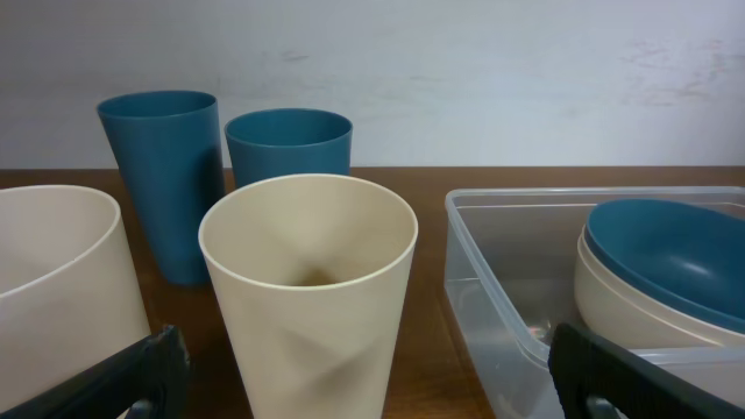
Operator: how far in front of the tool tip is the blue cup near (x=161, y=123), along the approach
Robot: around 20.7 cm
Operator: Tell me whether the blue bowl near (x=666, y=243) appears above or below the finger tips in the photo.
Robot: above
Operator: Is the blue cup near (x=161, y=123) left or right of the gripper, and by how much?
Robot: left by 15.8 cm
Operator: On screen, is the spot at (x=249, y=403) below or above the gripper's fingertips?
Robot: below
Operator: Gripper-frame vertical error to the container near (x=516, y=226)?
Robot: down by 9.9 cm
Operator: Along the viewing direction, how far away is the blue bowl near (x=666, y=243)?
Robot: around 36.1 cm
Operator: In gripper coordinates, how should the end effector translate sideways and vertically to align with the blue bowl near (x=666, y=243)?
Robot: right by 28.2 cm, down by 11.5 cm
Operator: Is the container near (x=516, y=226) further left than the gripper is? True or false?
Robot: false
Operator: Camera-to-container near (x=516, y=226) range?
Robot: around 35.8 cm
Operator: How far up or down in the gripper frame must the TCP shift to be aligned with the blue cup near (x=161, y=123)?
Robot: up by 0.7 cm
